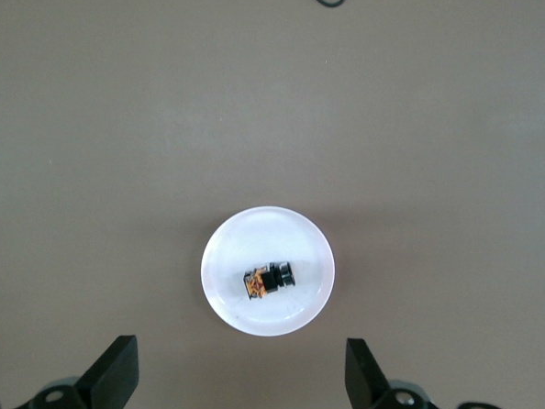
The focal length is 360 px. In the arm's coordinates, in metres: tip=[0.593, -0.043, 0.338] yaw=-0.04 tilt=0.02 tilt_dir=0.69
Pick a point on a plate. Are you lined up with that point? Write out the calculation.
Plate: at (259, 237)
Going straight down, the gripper lands at: (255, 235)
Error right in the image ~ 0.005 m
Error up in the image ~ -0.002 m
Image right, in the arm's axes = (cos(yaw), sin(yaw)) = (cos(-0.04), sin(-0.04)) = (0.999, -0.040)
Image up, in the arm's axes = (-sin(yaw), cos(yaw)) = (0.040, 0.999)
Move = error right * image right + error up * image up = 0.005 * (0.999, -0.040) + (-0.002) * (0.040, 0.999) = (0.005, -0.002) m
New position = tip + move = (0.593, -0.043) + (0.005, -0.002) = (0.598, -0.045) m
Distance to move = sqrt(0.005**2 + (-0.002)**2) = 0.005 m
Lined up (within 0.02 m)? 0.005 < 0.02, so yes
